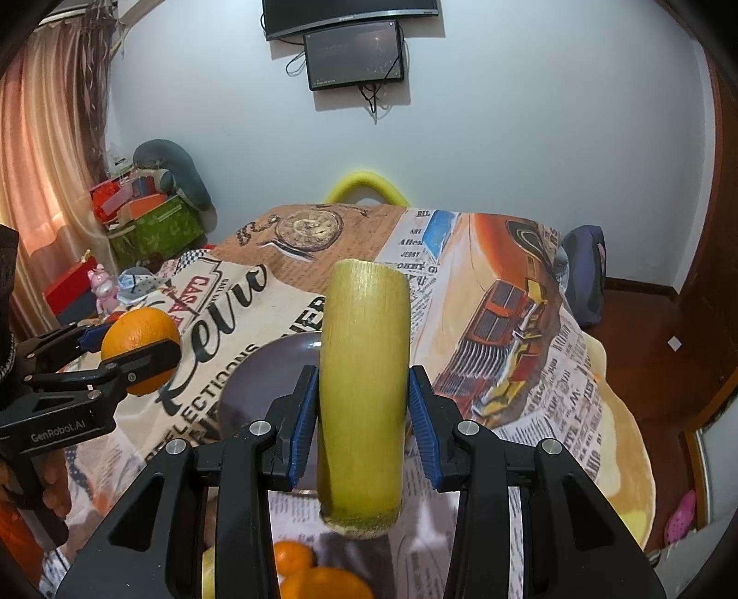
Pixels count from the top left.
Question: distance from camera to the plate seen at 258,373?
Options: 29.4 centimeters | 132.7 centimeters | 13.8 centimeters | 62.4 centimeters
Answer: 29.4 centimeters

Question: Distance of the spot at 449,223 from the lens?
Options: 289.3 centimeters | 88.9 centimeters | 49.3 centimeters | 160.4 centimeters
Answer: 49.3 centimeters

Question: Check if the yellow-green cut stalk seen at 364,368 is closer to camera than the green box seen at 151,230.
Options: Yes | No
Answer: Yes

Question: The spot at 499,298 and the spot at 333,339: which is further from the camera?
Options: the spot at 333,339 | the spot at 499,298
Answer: the spot at 499,298

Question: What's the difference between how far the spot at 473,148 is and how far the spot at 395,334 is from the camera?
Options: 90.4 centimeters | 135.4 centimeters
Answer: 90.4 centimeters

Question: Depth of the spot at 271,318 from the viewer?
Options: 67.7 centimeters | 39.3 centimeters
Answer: 39.3 centimeters

